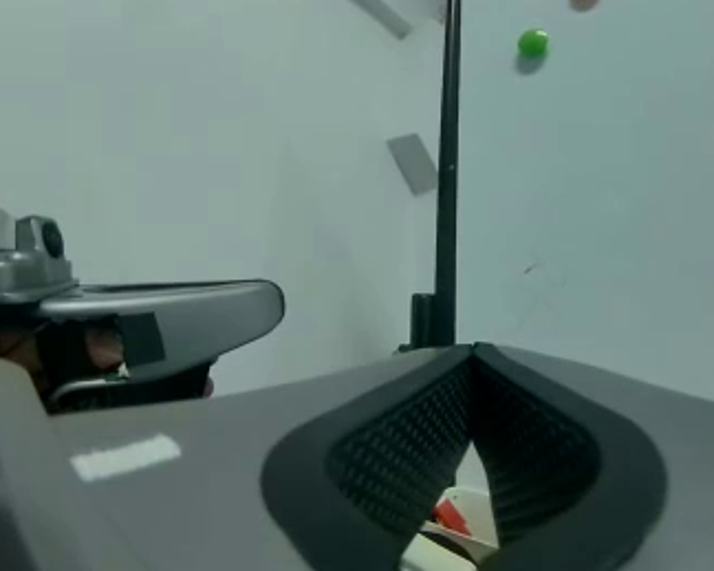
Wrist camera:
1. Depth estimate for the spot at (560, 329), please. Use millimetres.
211 mm
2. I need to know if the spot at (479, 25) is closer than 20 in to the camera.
yes
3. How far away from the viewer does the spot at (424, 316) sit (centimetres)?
28.7 cm
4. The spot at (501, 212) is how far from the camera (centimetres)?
24.2 cm
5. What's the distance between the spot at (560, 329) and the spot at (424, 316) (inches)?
4.5 in
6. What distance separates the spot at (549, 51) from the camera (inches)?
7.9 in
